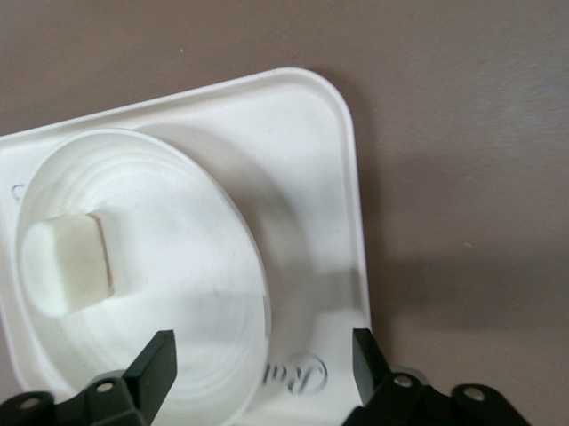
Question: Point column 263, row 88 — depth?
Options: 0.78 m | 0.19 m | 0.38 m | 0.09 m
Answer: 0.19 m

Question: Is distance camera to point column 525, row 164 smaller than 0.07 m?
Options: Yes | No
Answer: No

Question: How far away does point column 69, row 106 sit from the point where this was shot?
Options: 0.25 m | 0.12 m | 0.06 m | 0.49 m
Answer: 0.25 m

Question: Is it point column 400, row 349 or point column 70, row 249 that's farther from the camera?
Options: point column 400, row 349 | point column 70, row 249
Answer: point column 70, row 249

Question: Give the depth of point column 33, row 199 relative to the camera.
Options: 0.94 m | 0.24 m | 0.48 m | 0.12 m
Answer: 0.24 m

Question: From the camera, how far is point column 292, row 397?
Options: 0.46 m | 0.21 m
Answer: 0.21 m

